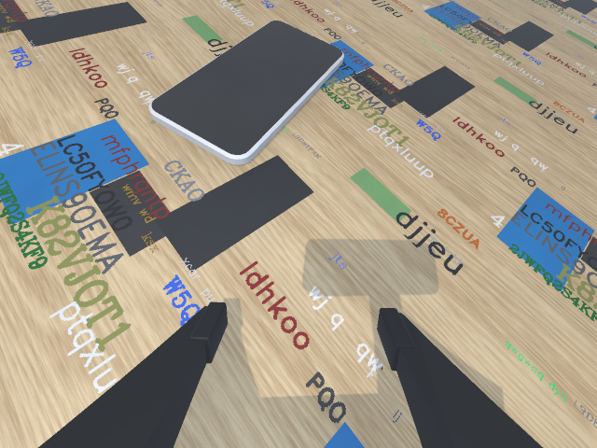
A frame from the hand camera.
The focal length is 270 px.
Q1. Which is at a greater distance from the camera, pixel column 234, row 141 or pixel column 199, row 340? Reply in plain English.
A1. Probably pixel column 234, row 141.

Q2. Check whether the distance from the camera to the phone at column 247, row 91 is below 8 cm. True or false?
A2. False.

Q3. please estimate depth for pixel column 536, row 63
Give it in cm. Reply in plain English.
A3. 29.1 cm from the camera.

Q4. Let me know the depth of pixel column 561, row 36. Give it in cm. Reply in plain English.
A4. Roughly 33.5 cm from the viewpoint.

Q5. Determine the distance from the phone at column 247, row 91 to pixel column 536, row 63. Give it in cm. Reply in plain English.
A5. ~32.4 cm

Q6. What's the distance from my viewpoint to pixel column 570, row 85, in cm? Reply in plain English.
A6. Somewhere near 27.7 cm.

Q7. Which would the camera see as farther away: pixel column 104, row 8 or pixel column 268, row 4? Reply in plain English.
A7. Pixel column 268, row 4 is the farther one.

